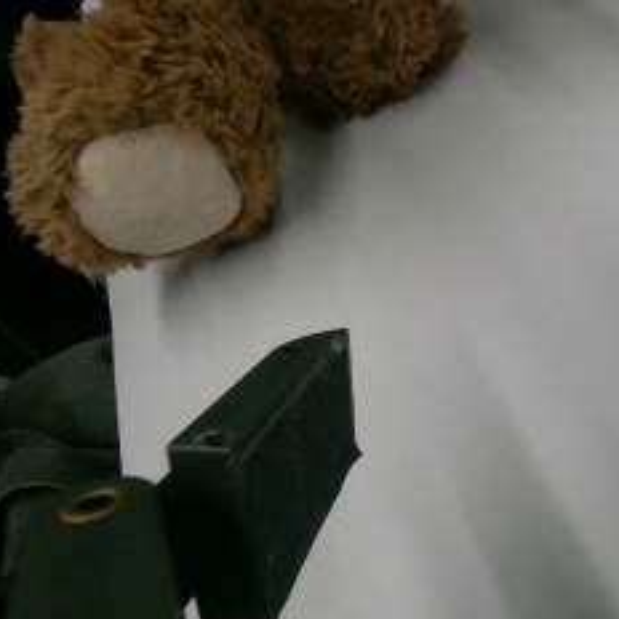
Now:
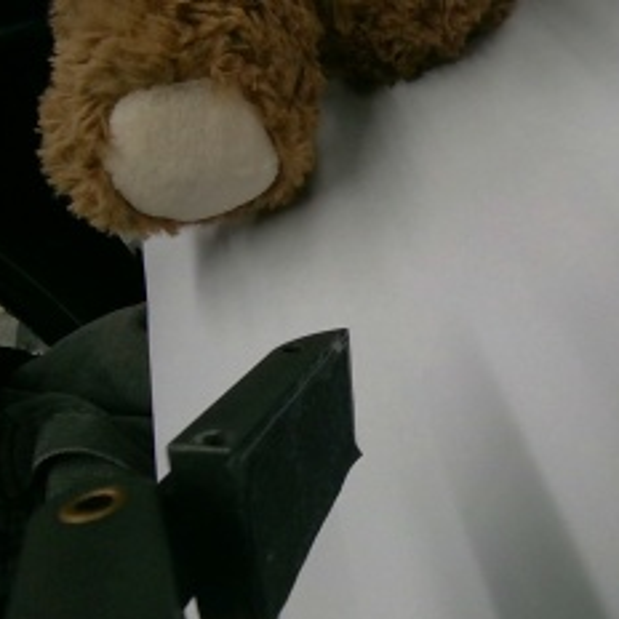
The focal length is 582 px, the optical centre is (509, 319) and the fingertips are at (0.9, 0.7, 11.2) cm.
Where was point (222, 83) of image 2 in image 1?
[186, 127]
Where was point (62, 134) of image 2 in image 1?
[31, 177]
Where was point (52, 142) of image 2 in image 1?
[20, 185]
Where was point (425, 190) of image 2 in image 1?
[382, 218]
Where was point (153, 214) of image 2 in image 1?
[120, 250]
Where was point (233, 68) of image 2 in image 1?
[196, 113]
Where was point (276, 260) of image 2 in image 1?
[238, 288]
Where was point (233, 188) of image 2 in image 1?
[198, 223]
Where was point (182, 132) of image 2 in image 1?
[148, 173]
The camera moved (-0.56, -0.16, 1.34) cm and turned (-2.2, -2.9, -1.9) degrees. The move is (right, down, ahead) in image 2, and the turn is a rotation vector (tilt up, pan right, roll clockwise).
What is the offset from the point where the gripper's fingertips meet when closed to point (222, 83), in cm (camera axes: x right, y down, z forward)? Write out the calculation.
In image 1: (186, 127)
Lens distortion: small, but the parallax is too slight for a reliable depth
Estimated depth ≈ 17.0 cm
Right of the camera = (x − centre x) × depth / focal length = (222 − 509) × 17.0 / 582 = -8.4 cm
Down from the camera = (y − centre y) × depth / focal length = (83 − 319) × 17.0 / 582 = -6.9 cm
Offset = (right, down, depth) − fingertips = (-8.4, -6.9, 17.0) − (0.9, 0.7, 11.2) = (-9.3, -7.6, 5.8) cm
Would closing now pinch that exact spot? no
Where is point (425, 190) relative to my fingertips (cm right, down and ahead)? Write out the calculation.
In image 1: (382, 218)
Lens distortion: small, but the parallax is too slight for a reliable depth
Estimated depth ≈ 20.2 cm
Right of the camera = (x − centre x) × depth / focal length = (425 − 509) × 20.2 / 582 = -2.9 cm
Down from the camera = (y − centre y) × depth / focal length = (190 − 319) × 20.2 / 582 = -4.5 cm
Offset = (right, down, depth) − fingertips = (-2.9, -4.5, 20.2) − (0.9, 0.7, 11.2) = (-3.8, -5.2, 9.0) cm
Would closing now pinch that exact spot? no
